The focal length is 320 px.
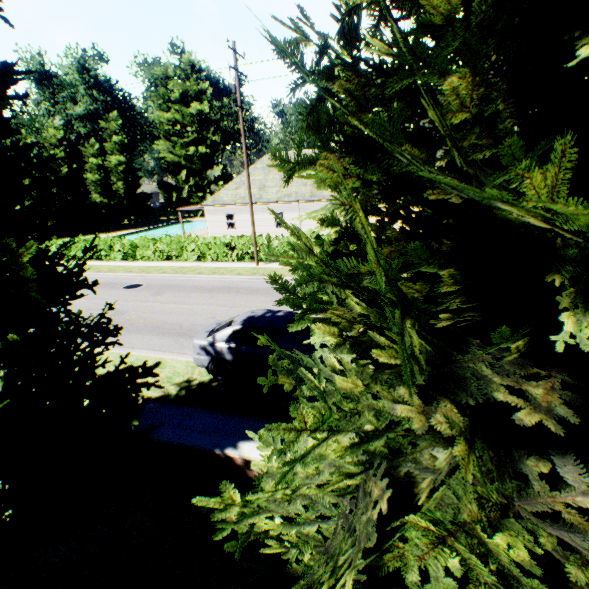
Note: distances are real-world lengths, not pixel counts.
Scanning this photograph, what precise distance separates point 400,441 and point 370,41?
8.14 ft

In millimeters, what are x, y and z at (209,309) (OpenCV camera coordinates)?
(-3791, 688, 14243)

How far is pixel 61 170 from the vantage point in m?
42.2

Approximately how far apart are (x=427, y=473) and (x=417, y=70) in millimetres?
2594

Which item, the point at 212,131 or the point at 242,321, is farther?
the point at 212,131

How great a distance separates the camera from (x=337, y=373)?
8.80 feet

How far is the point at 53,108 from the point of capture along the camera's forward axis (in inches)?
2178

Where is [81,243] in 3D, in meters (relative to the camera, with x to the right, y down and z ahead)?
(-17.34, -4.11, 26.15)

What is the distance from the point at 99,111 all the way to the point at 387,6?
68328 mm

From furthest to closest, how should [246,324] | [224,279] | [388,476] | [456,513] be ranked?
[224,279] > [246,324] > [388,476] > [456,513]

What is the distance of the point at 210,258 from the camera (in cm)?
2246

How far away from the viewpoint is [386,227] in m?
2.49

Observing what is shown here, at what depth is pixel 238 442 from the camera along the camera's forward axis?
5.62 m

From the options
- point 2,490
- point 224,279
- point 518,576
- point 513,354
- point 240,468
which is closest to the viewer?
point 518,576

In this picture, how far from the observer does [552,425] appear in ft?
3.96

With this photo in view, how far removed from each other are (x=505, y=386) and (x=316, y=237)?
176 cm

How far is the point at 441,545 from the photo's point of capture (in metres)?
1.17

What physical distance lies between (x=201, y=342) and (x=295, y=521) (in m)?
6.42

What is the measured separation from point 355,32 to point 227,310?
1308cm

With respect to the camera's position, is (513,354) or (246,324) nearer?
(513,354)

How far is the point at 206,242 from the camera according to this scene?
22011 mm

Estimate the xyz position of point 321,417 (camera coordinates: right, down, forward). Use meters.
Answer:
(0.17, 0.80, 2.06)

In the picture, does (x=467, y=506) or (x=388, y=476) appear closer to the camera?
(x=467, y=506)
